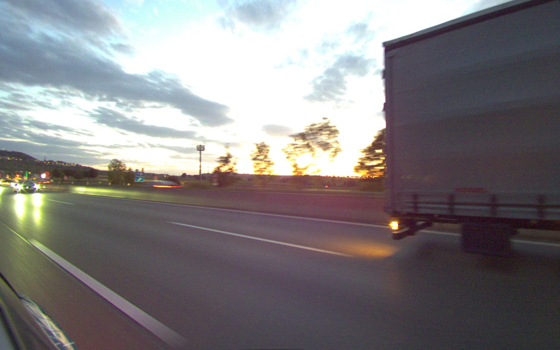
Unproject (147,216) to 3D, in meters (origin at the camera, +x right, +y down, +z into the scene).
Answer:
(-5.24, 1.68, 11.86)

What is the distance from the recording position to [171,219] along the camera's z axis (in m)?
11.0

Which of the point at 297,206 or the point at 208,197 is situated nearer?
the point at 297,206

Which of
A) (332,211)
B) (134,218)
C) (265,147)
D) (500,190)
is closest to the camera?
(500,190)

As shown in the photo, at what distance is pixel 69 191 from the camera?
3336 centimetres

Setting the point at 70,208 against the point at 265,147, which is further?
the point at 265,147

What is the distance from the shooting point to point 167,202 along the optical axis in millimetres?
18167

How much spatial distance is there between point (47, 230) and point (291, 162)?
106 ft

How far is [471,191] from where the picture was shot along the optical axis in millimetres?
4543

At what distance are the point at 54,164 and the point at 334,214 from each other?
56.5 metres

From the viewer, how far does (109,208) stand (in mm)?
15499

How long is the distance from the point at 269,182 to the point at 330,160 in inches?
477

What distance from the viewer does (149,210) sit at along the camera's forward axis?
14.5 metres

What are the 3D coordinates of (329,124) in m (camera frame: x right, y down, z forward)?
(6.53, -5.79, 35.06)

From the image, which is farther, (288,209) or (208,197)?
(208,197)

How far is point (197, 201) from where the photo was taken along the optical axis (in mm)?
16197

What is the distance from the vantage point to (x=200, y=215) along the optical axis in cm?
1221

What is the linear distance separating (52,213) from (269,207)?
9955 millimetres

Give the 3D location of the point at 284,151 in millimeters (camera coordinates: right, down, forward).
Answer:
(1202, -3005, 39782)

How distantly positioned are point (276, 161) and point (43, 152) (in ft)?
130

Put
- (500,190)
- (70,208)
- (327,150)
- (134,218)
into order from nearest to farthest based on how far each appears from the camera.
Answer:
(500,190)
(134,218)
(70,208)
(327,150)

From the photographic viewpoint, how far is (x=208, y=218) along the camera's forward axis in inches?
444

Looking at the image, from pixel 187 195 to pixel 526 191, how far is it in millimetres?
15544
